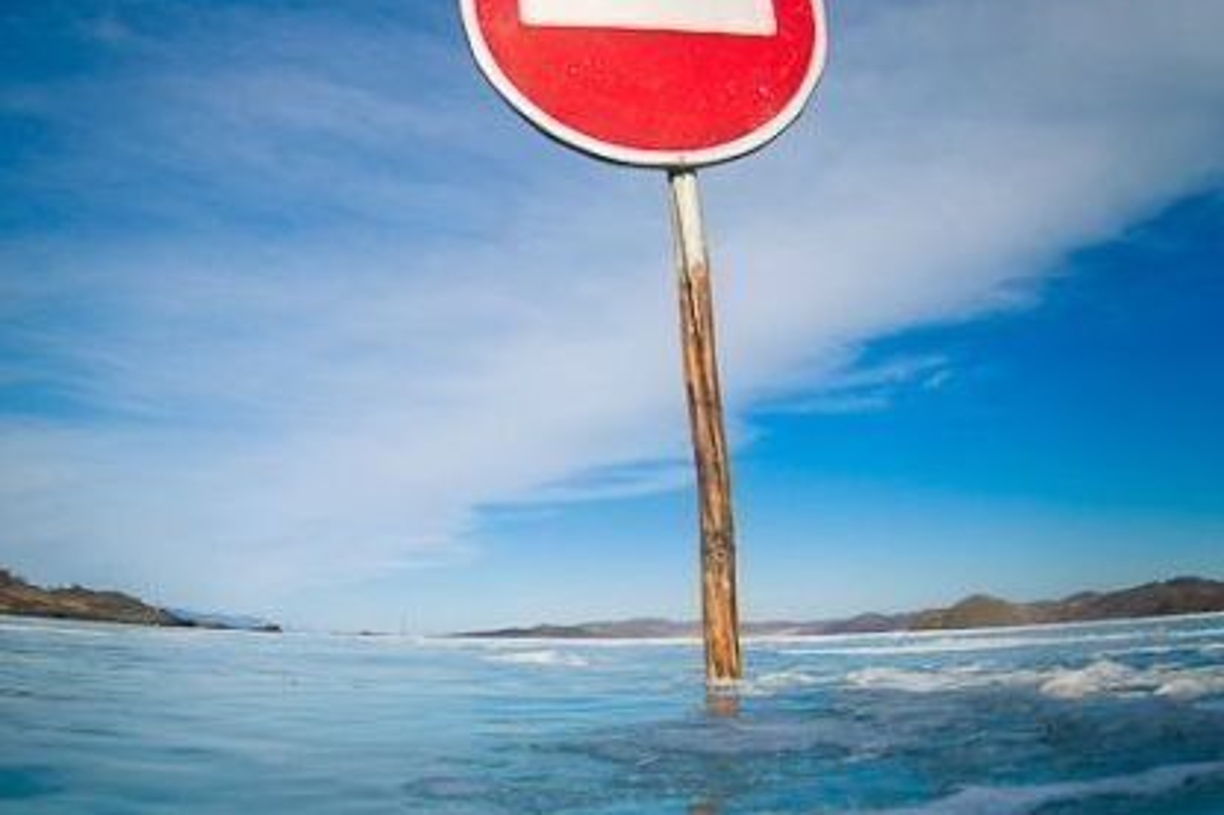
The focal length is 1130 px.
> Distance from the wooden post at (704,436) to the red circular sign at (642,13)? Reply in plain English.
Close to 2.6 ft.
